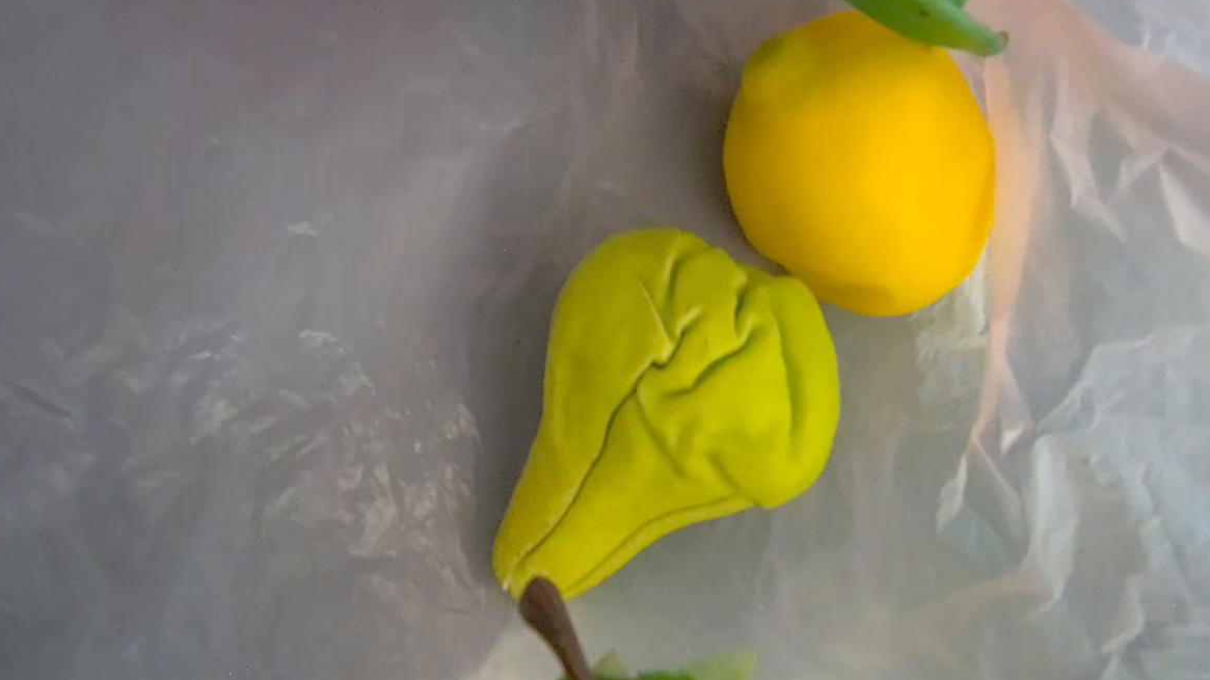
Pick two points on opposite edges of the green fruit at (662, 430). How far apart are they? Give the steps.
Real size ≈ 6.0 cm
Opposite edges: (543, 400), (822, 471)
Apparent size = √((822 − 543)² + (471 − 400)²) = 288 px
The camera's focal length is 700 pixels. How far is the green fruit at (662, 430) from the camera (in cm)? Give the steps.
Depth = focal length × real size / apparent size = 700 × 6.0 / 288 = 14.6 cm
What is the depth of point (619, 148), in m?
0.18
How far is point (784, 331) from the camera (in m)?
0.14
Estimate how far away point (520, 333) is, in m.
0.17
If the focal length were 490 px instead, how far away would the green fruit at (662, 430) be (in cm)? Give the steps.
Depth = focal length × real size / apparent size = 490 × 6.0 / 288 = 10.2 cm
